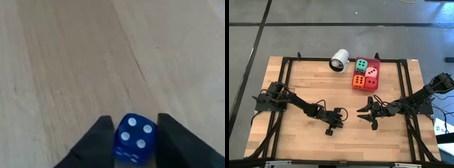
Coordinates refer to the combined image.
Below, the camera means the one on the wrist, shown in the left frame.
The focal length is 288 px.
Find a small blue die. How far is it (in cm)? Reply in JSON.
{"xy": [134, 139], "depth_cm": 10.2}
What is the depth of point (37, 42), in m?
0.14
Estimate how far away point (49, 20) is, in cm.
14.5
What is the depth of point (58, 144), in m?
0.12
